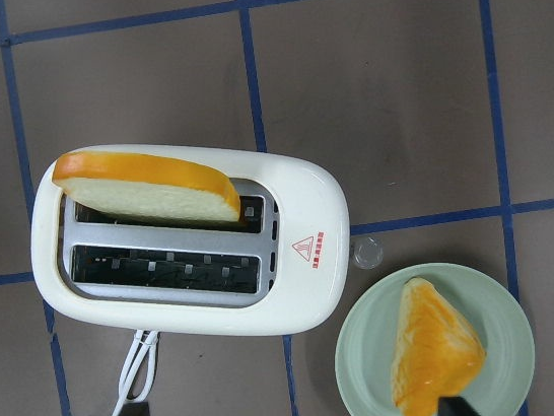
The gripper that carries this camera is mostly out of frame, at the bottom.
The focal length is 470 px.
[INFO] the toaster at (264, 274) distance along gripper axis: 168 millimeters
